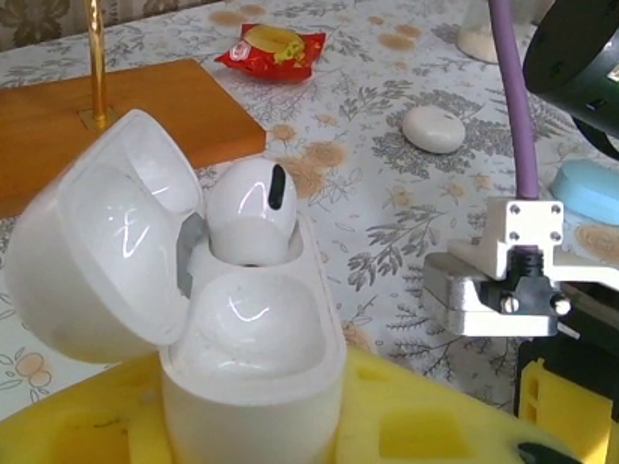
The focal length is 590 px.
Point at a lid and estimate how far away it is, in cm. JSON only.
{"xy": [90, 256], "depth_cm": 5.6}
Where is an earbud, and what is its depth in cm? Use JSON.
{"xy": [250, 207], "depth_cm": 8.8}
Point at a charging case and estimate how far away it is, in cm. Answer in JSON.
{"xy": [247, 340], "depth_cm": 6.6}
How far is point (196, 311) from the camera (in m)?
0.068
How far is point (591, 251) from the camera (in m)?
0.392
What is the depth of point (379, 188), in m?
0.421
